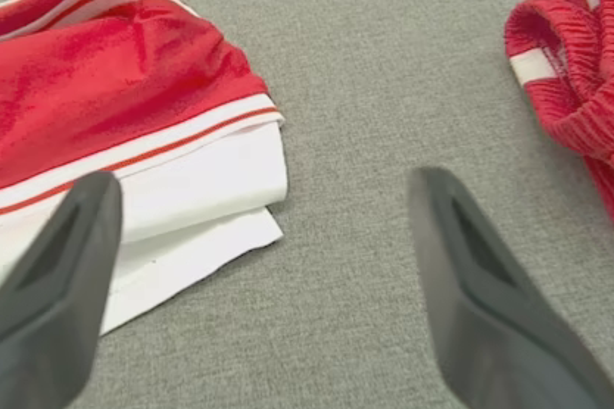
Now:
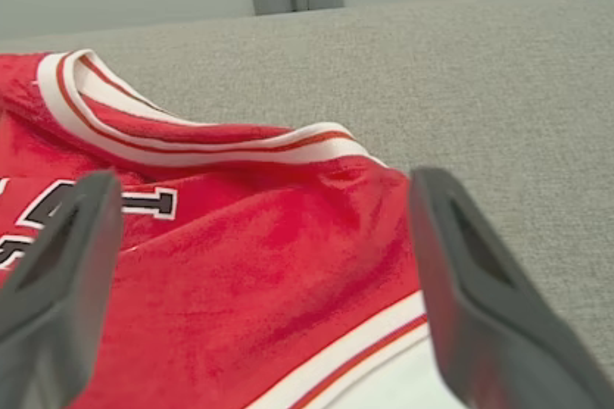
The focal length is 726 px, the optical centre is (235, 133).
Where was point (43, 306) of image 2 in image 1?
on the gripper
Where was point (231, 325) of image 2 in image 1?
hidden
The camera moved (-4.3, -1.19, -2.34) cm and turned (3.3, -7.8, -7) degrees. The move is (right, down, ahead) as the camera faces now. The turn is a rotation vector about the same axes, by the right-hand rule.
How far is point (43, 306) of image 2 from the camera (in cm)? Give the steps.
Match in image 1: it moves with the camera, so can't triangulate
Estimated depth ≈ 8.1 cm
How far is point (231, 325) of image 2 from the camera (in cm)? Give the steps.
Match in image 1: hidden, so can't triangulate
Estimated depth ≈ 27.1 cm
